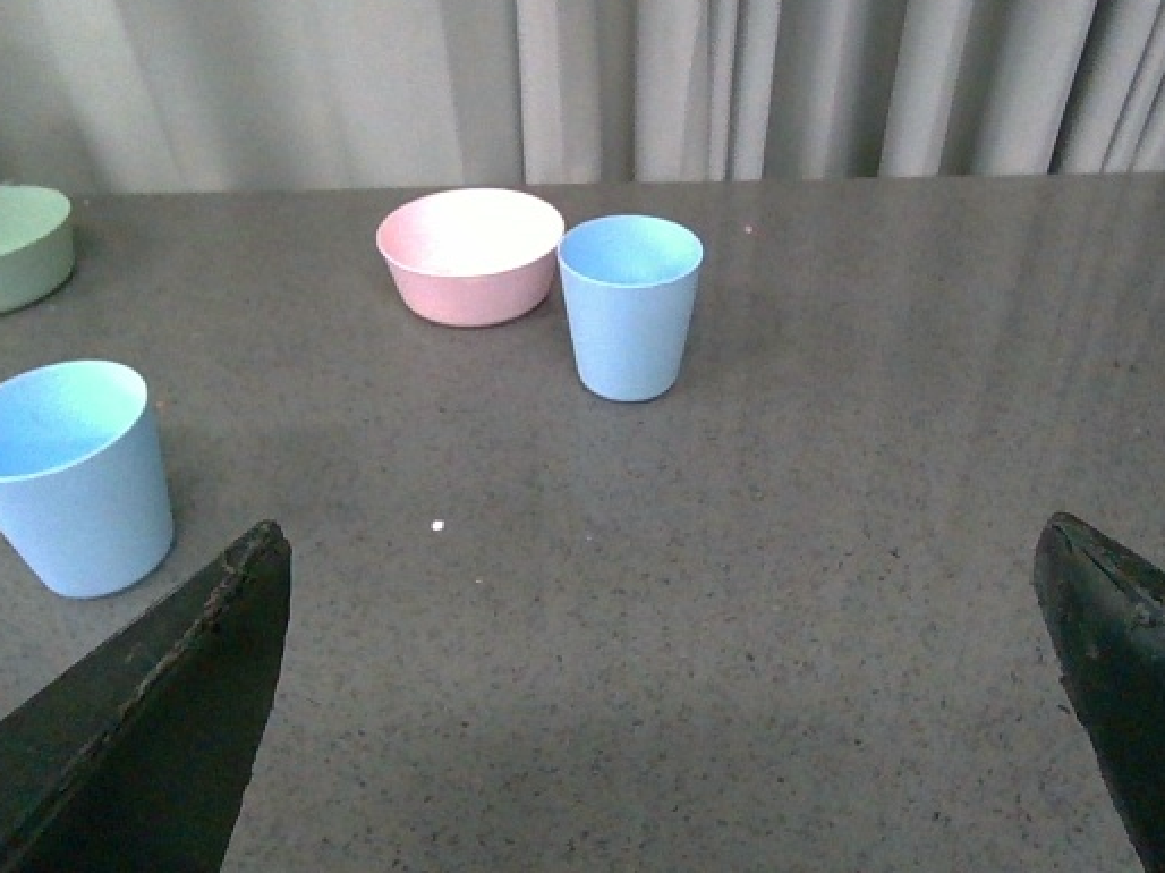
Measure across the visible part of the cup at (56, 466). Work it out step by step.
Physical size ≈ 10.2 cm
Endpoints: (32, 369), (89, 598)
Size in the image = √((89 − 32)² + (598 − 369)²) = 236 px
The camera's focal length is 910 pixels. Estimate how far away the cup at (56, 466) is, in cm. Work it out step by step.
Depth = focal length × physical size / size in the image = 910 × 10.2 / 236 = 39.3 cm
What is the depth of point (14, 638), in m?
0.37
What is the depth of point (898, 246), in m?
0.65
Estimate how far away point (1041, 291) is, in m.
0.59
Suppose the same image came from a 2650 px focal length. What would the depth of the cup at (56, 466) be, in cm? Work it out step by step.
Depth = focal length × physical size / size in the image = 2650 × 10.2 / 236 = 114.5 cm
